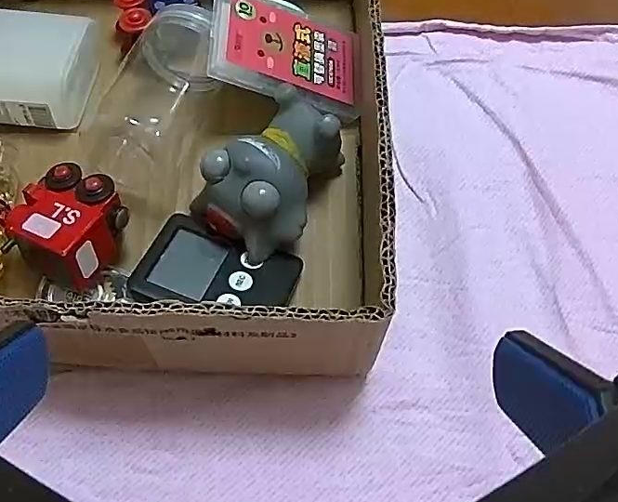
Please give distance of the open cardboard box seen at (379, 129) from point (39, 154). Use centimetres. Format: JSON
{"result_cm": 18.3}
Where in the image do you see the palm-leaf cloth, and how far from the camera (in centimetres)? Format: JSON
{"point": null, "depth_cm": null}
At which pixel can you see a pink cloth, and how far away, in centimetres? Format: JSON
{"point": [538, 167], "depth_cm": 36.9}
